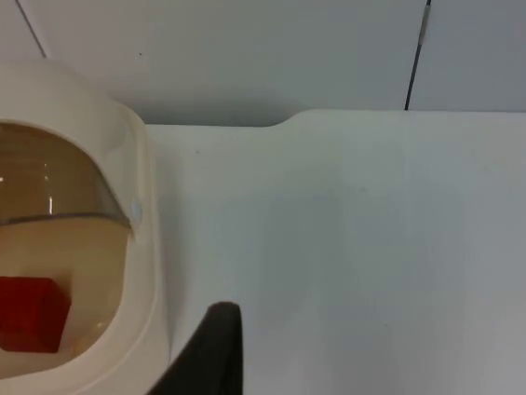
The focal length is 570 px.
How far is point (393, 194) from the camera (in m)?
0.59
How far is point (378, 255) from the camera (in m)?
0.55
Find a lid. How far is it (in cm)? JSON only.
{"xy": [46, 182], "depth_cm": 34.5}
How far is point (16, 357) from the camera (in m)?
0.51
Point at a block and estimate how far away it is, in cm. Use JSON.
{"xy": [25, 314], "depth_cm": 48.2}
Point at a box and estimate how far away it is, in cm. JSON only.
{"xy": [148, 256], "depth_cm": 40.5}
